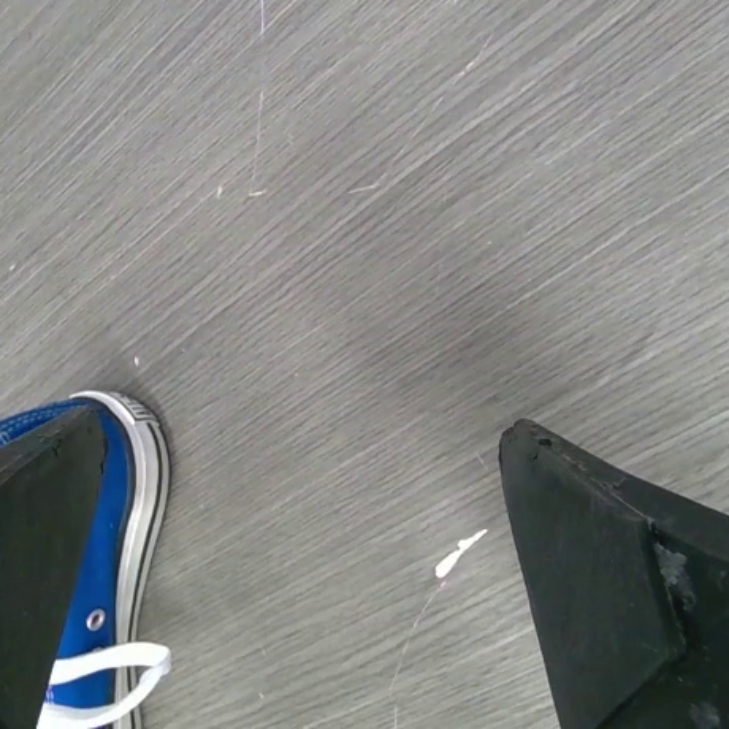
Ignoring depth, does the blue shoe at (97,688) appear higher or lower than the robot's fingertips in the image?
Lower.

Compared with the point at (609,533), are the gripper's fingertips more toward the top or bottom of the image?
Top.

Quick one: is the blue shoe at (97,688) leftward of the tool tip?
Yes.

